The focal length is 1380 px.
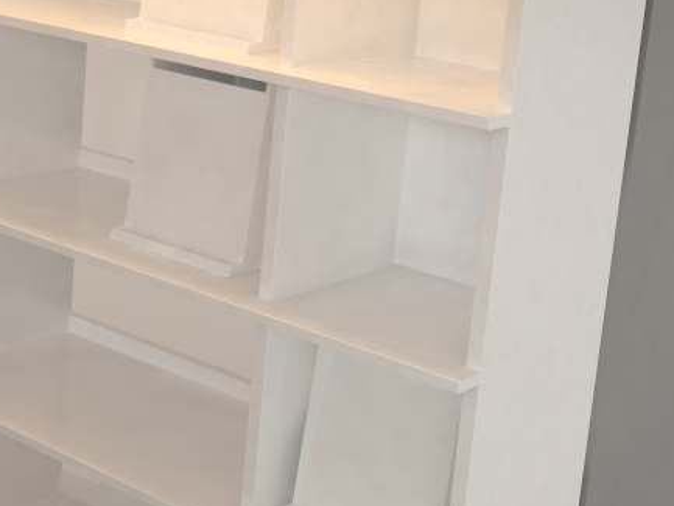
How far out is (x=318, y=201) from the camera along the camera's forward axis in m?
1.97

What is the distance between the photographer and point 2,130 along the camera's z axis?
242 centimetres

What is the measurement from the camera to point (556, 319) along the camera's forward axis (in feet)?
6.19

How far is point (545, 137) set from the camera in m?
1.74

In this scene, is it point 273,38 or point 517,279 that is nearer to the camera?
point 517,279

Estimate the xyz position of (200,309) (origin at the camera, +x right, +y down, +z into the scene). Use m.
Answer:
(-0.52, 0.21, 5.28)

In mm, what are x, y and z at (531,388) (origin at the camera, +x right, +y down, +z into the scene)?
(260, 179, 1873)

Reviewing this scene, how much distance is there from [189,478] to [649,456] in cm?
75

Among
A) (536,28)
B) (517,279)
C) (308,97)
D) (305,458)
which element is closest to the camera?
(536,28)

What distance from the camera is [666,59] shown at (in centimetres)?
199

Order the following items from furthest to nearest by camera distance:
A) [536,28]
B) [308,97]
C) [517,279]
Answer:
1. [308,97]
2. [517,279]
3. [536,28]

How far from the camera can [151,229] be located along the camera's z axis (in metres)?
2.13

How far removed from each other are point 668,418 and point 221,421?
74 centimetres

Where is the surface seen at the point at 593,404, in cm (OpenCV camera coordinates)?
(38, 22, 207)

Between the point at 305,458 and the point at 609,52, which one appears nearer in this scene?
the point at 609,52

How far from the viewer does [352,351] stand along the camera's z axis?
1.80 metres

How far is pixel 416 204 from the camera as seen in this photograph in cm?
213

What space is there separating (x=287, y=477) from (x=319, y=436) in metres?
0.10

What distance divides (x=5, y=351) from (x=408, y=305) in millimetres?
928

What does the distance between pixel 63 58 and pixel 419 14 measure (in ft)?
2.49

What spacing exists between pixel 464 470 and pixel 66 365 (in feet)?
3.24

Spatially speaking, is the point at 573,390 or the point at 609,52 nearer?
the point at 609,52

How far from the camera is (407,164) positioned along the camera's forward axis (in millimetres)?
2126
